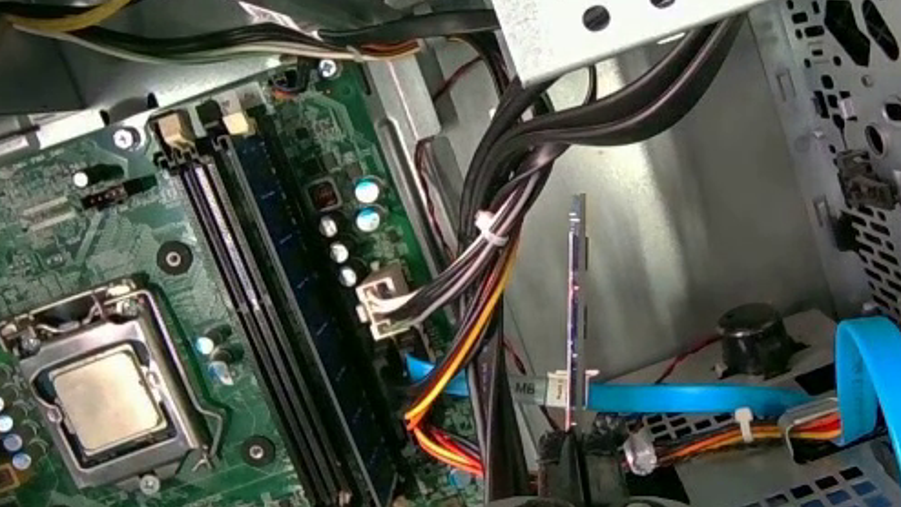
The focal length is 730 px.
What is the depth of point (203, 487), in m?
0.257
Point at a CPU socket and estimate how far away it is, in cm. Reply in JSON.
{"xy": [124, 418], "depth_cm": 25.0}
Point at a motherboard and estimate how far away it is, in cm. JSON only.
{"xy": [185, 427], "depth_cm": 25.3}
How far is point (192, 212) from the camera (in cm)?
24.0
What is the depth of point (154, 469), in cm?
25.4
